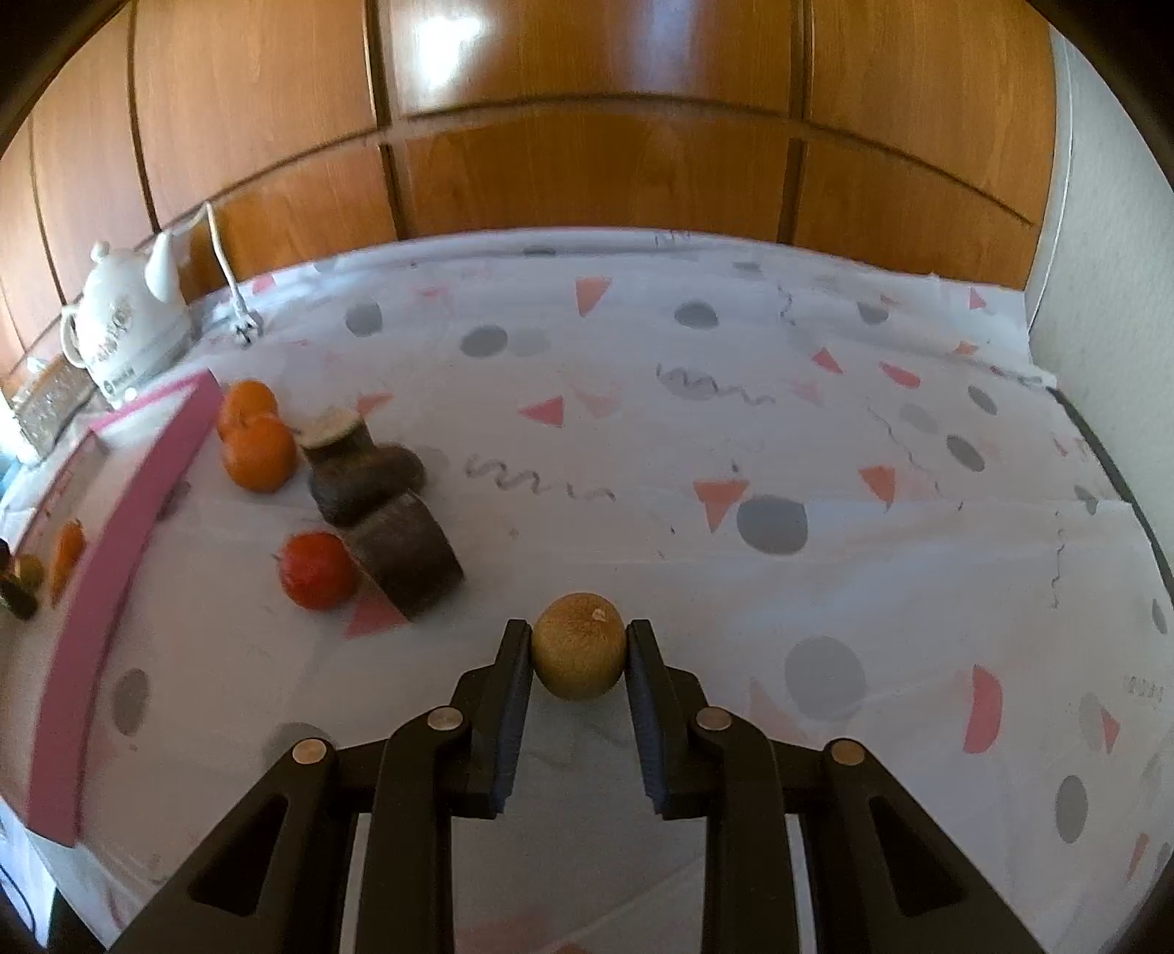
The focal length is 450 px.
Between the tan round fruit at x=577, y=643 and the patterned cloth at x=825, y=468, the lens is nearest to the tan round fruit.
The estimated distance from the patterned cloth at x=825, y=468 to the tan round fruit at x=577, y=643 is 15 centimeters.
